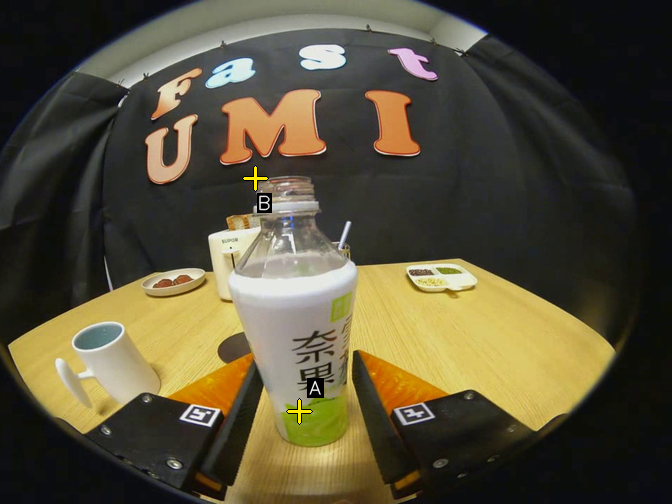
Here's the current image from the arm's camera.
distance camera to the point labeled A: 10.3 centimetres.
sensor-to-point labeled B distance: 63.8 centimetres.
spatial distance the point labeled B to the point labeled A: 68.6 centimetres.
